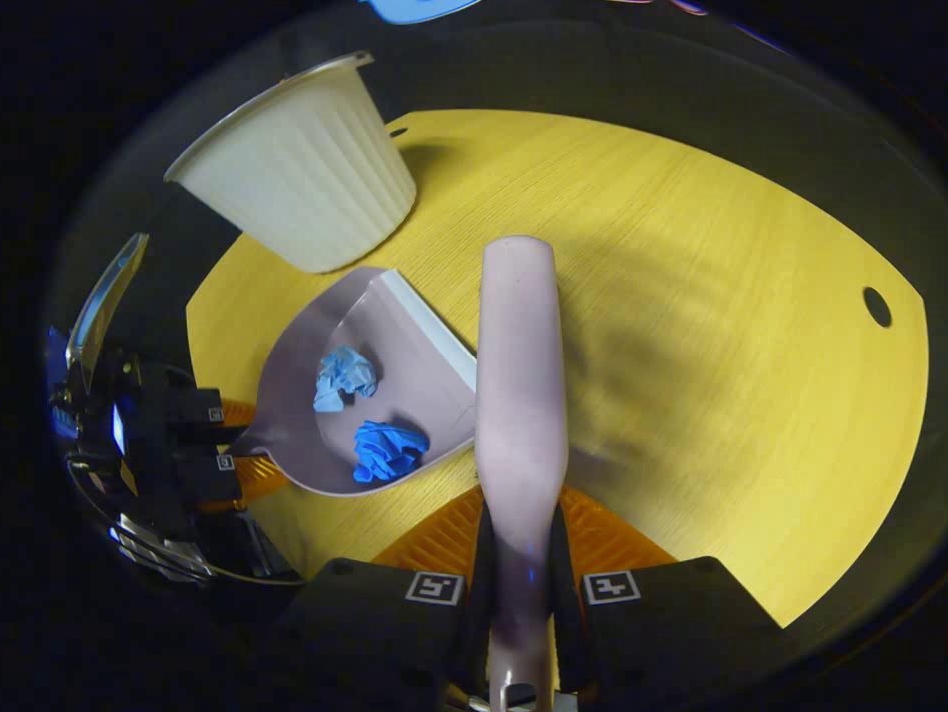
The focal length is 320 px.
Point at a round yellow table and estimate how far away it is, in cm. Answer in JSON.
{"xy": [722, 350], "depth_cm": 20.1}
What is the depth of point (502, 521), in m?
0.103
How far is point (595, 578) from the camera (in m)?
0.067
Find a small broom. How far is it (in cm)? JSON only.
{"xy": [521, 379], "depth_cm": 11.6}
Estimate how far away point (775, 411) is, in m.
0.181
